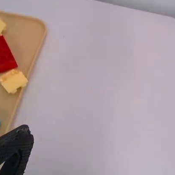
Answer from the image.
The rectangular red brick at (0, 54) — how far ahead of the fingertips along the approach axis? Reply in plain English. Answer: The forward distance from the fingertips along the approach axis to the rectangular red brick at (0, 54) is 19.5 cm.
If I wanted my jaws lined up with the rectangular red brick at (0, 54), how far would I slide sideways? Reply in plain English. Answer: The off-center distance of the rectangular red brick at (0, 54) from the gripper centerline is 18.6 cm to the left.
